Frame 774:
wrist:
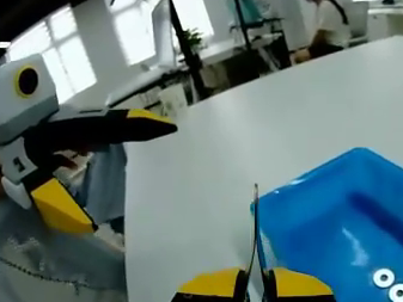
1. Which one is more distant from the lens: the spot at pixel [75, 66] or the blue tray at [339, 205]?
the spot at pixel [75, 66]
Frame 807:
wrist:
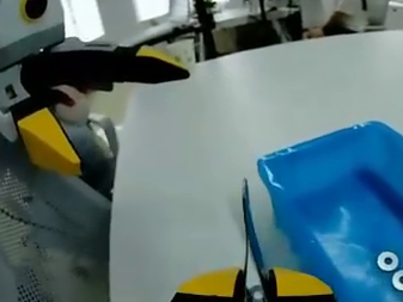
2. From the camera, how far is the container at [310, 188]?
around 20.0 cm
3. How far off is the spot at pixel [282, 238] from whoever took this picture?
around 18.2 cm
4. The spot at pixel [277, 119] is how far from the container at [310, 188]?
around 15.1 cm
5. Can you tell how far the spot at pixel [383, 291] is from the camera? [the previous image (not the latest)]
around 12.5 cm
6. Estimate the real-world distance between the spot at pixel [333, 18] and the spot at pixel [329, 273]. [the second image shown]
around 219.7 cm
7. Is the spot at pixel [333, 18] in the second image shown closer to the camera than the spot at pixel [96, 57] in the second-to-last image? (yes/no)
yes
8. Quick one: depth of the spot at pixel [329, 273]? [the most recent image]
around 10.8 cm
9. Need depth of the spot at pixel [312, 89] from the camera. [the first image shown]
around 52.0 cm
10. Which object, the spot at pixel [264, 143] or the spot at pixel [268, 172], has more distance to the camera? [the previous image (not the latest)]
the spot at pixel [264, 143]
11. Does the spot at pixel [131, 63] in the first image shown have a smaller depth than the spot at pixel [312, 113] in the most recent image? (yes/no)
no
